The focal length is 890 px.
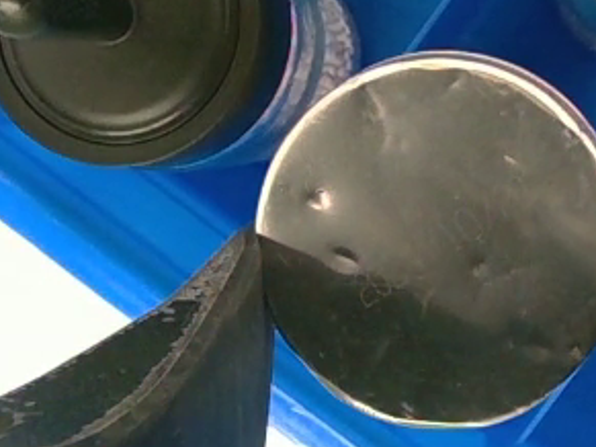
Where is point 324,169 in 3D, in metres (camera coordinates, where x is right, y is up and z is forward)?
(0.004, 0.008, 0.131)

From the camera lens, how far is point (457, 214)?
0.127m

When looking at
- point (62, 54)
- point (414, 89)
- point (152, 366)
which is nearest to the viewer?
point (152, 366)

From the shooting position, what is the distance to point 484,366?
0.129m

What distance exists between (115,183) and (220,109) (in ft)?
0.265

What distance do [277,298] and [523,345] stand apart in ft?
0.120

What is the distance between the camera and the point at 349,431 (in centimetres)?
21.5

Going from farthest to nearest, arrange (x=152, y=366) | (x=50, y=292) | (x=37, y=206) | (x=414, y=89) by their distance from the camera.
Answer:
(x=50, y=292) → (x=37, y=206) → (x=414, y=89) → (x=152, y=366)

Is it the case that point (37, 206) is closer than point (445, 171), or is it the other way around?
point (445, 171)

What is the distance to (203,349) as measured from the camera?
0.099 meters

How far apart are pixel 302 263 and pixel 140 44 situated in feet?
0.236

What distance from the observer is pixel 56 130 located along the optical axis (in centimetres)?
19.3

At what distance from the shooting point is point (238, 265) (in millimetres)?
127

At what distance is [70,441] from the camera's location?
2.87 inches

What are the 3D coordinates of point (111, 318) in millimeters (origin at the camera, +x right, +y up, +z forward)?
(-62, -32, 321)

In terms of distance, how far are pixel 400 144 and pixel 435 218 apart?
12mm

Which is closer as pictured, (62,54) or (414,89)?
(414,89)

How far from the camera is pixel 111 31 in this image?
0.584ft

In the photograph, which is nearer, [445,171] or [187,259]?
[445,171]

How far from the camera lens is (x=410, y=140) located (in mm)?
127

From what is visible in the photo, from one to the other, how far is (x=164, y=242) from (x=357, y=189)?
0.122m

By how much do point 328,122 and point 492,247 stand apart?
3.0 cm

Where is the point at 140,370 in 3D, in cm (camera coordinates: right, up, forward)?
(-1.5, -1.4, 9.4)
